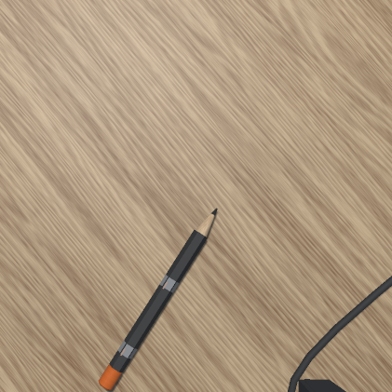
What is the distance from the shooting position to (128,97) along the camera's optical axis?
1.222 ft

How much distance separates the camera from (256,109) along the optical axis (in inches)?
14.88

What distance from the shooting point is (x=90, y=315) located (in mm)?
360

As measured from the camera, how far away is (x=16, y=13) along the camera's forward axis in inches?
14.64

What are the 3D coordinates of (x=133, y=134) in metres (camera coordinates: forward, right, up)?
(0.371, -0.042, 0.041)

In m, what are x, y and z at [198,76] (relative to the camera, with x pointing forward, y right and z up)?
(0.377, 0.002, 0.081)

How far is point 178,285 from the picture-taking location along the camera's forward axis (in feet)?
1.20

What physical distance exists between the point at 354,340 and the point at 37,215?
0.739ft

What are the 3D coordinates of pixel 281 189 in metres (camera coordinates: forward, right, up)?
(0.375, 0.057, 0.004)

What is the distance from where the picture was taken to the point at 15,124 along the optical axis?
0.37 metres

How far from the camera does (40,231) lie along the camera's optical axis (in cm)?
36.2

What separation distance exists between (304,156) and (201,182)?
0.232 ft

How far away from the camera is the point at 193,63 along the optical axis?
1.238 feet

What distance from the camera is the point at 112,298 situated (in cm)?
36.1
